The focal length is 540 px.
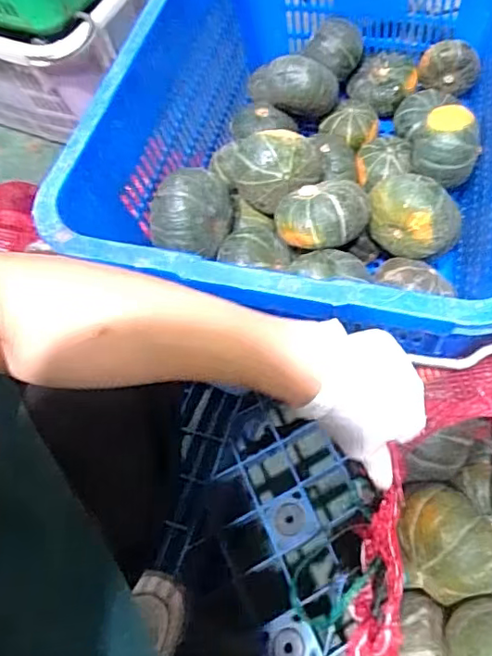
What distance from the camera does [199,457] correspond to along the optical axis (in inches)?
26.36

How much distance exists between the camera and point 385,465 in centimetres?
38.4

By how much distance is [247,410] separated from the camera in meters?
0.680

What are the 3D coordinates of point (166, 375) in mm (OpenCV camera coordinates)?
(-46, 27, 345)

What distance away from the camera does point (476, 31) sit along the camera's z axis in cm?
70.4

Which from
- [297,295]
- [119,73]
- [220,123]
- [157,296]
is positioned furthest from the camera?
[220,123]

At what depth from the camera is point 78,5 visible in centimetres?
78.4

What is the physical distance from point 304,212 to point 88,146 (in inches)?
8.64

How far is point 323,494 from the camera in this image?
75.1 centimetres

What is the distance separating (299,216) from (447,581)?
349 mm

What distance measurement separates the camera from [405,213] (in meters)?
0.561

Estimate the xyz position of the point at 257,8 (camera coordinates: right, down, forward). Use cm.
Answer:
(1.7, -48.0, 75.6)

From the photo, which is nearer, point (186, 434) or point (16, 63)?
point (186, 434)

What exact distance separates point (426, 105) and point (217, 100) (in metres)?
0.299

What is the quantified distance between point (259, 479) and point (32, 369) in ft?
1.601

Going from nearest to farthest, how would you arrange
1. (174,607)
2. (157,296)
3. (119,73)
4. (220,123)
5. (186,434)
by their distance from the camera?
(157,296)
(119,73)
(174,607)
(186,434)
(220,123)

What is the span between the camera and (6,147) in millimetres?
1121

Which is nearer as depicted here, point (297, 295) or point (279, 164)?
point (297, 295)

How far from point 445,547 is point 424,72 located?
65.3 centimetres

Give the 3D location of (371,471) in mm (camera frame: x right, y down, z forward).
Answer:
(90, 98, 383)

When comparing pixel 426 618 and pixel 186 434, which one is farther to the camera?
pixel 186 434

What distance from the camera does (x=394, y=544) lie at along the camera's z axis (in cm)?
43.2

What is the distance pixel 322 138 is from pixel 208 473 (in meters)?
0.453
